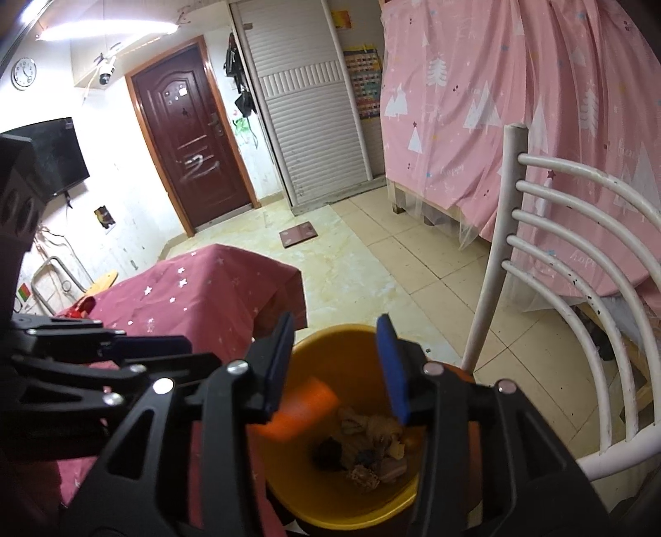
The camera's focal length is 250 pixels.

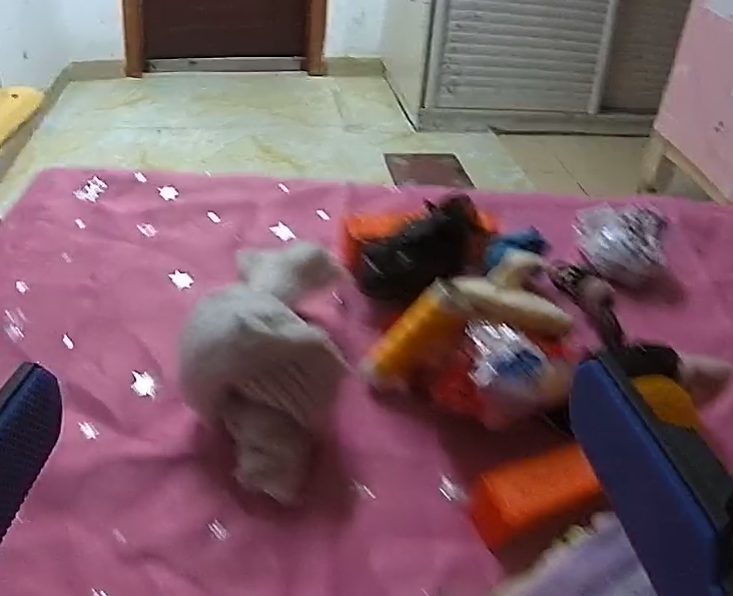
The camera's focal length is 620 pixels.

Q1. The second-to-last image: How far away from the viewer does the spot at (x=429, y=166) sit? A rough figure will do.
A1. Roughly 1.2m.

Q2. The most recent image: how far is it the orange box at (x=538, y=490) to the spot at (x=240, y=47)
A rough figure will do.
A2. It comes to 2.7m.

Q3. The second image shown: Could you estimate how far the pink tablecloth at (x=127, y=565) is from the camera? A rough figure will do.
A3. 0.2m from the camera.

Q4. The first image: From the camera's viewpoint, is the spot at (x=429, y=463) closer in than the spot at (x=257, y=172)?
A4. Yes.

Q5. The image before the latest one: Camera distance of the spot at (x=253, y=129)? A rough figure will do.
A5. I'd estimate 2.2m.

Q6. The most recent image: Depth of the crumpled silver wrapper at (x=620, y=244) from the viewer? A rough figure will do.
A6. 0.4m, roughly.

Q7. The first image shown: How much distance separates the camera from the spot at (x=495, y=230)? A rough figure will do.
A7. Roughly 0.3m from the viewpoint.

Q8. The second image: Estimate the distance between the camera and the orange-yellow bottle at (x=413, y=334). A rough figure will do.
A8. Close to 0.3m.

